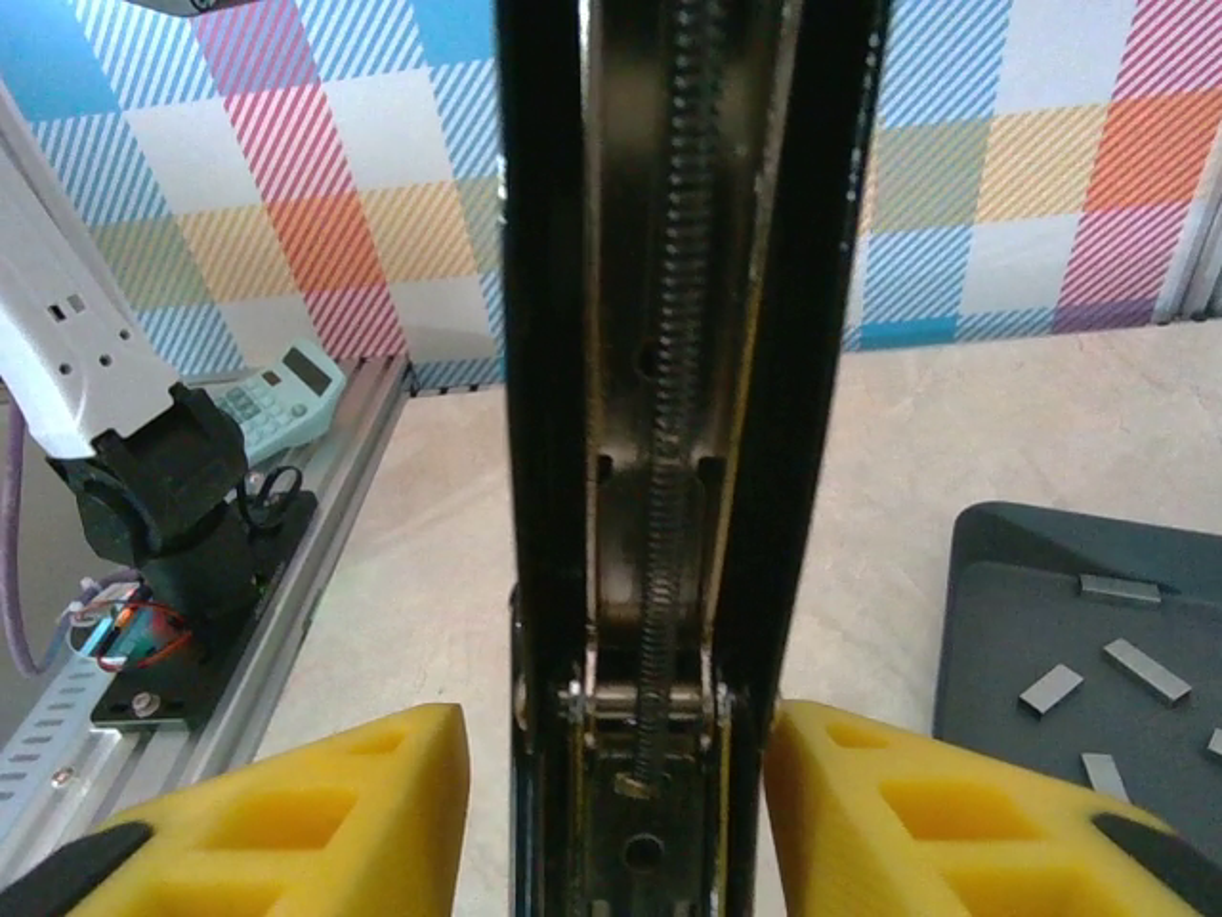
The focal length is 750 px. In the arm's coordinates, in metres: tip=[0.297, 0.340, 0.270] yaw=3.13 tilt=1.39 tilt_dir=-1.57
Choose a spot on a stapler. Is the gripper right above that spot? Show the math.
Stapler: pixel (650, 384)
Going straight down, the gripper lands at: (614, 744)
Offset right in the image ≈ 0.008 m
Offset up in the image ≈ 0.003 m
Image right, in the arm's axes = (cos(yaw), sin(yaw)) = (cos(3.13), sin(3.13)) = (-1.000, 0.012)
Image up, in the arm's axes = (-sin(yaw), cos(yaw)) = (-0.012, -1.000)
Move = offset right × image right + offset up × image up = 0.008 × (-1.000, 0.012) + 0.003 × (-0.012, -1.000) = (-0.008, -0.003) m
Target = tip + move = (0.297, 0.340) + (-0.008, -0.003) = (0.289, 0.337) m
Distance to move = √((-0.008)² + (-0.003)²) = 0.009 m
Lined up (within 0.02 m)? 0.009 < 0.02, so yes
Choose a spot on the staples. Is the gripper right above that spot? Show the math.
Staples: pixel (1119, 660)
Going straight down, the gripper lands at: (614, 744)
Offset right in the image ≈ 0.231 m
Offset up in the image ≈ 0.182 m
Image right, in the arm's axes = (cos(yaw), sin(yaw)) = (cos(3.13), sin(3.13)) = (-1.000, 0.012)
Image up, in the arm's axes = (-sin(yaw), cos(yaw)) = (-0.012, -1.000)
Move = offset right × image right + offset up × image up = 0.231 × (-1.000, 0.012) + 0.182 × (-0.012, -1.000) = (-0.233, -0.179) m
Target = tip + move = (0.297, 0.340) + (-0.233, -0.179) = (0.064, 0.161) m
Distance to move = √((-0.233)² + (-0.179)²) = 0.294 m
Lined up (within 0.02 m)? 0.294 ≥ 0.02, so no
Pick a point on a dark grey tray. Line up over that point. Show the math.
Dark grey tray: pixel (995, 629)
Going straight down, the gripper lands at: (614, 744)
Offset right in the image ≈ 0.186 m
Offset up in the image ≈ 0.213 m
Image right, in the arm's axes = (cos(yaw), sin(yaw)) = (cos(3.13), sin(3.13)) = (-1.000, 0.012)
Image up, in the arm's axes = (-sin(yaw), cos(yaw)) = (-0.012, -1.000)
Move = offset right × image right + offset up × image up = 0.186 × (-1.000, 0.012) + 0.213 × (-0.012, -1.000) = (-0.189, -0.211) m
Target = tip + move = (0.297, 0.340) + (-0.189, -0.211) = (0.108, 0.129) m
Distance to move = √((-0.189)² + (-0.211)²) = 0.283 m
Lined up before moving (within 0.02 m)? 0.283 ≥ 0.02, so no
